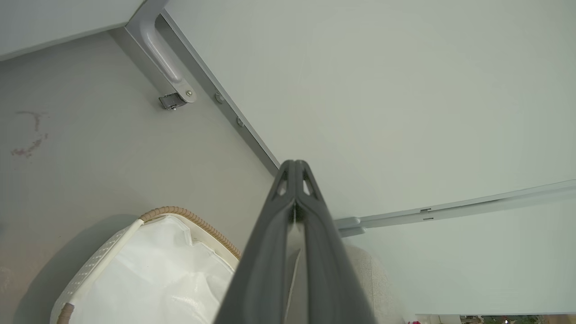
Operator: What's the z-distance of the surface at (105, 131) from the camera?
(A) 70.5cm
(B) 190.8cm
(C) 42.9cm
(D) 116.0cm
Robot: C
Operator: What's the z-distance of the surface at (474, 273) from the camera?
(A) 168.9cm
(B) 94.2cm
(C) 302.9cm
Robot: B
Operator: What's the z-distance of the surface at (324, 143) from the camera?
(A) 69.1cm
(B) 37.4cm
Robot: A
